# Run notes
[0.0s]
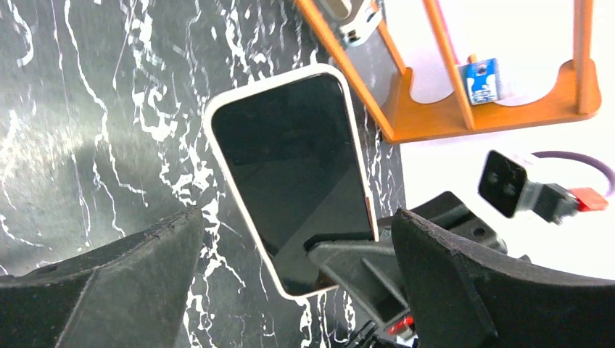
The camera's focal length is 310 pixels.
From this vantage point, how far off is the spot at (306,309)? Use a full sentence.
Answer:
The distance from the camera to the spot at (306,309) comes out to 391 mm.
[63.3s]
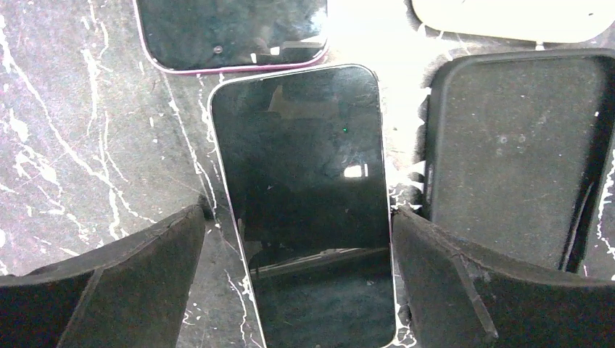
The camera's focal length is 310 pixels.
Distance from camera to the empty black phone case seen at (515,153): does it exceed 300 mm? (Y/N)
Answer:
N
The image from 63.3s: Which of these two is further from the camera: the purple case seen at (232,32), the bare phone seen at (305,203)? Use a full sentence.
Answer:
For the purple case seen at (232,32) versus the bare phone seen at (305,203), the deeper object is the bare phone.
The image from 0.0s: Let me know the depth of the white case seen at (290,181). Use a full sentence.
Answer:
The depth at the white case seen at (290,181) is 175 mm.
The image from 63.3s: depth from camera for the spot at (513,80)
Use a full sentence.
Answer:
From the look of it, the spot at (513,80) is 130 mm from the camera.
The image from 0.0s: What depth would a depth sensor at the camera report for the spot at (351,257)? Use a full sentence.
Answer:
From the lens, the spot at (351,257) is about 202 mm away.
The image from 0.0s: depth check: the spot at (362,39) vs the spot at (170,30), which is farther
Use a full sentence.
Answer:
Given the spot at (362,39) and the spot at (170,30), the farther one from the lens is the spot at (362,39).
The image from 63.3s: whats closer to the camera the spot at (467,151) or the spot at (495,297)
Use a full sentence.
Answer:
Between the spot at (495,297) and the spot at (467,151), the nearer to the camera turns out to be the spot at (495,297).
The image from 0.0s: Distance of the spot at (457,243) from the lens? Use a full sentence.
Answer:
The camera sees the spot at (457,243) at a depth of 97 mm.
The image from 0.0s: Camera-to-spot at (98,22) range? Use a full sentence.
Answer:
The spot at (98,22) sits 225 mm from the camera.
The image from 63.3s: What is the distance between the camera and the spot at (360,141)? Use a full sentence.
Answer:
The spot at (360,141) appears at a camera distance of 133 mm.
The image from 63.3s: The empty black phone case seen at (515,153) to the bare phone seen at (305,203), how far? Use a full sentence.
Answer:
The actual distance between the empty black phone case seen at (515,153) and the bare phone seen at (305,203) is close to 98 mm.
